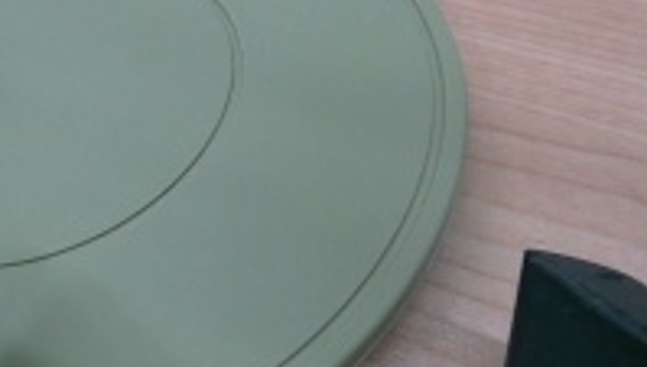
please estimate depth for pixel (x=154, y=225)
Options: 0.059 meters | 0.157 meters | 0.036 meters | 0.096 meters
0.096 meters
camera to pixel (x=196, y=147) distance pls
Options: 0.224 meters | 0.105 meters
0.105 meters
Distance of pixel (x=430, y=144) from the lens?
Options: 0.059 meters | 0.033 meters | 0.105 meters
0.105 meters
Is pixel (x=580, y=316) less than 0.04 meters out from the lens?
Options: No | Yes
No
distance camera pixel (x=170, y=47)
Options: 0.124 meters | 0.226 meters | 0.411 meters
0.124 meters
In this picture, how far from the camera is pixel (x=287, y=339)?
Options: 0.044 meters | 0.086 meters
0.086 meters
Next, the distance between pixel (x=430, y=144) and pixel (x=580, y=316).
0.033 meters
